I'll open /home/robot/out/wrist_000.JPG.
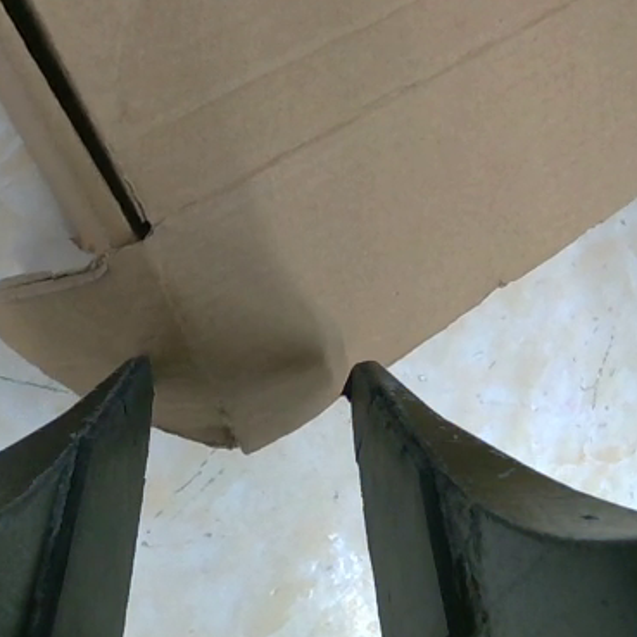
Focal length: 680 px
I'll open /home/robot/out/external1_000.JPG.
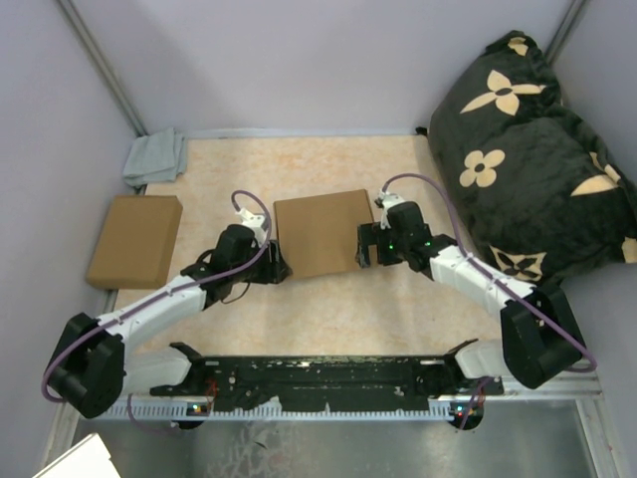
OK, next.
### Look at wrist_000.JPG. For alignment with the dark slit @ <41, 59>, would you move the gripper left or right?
Left

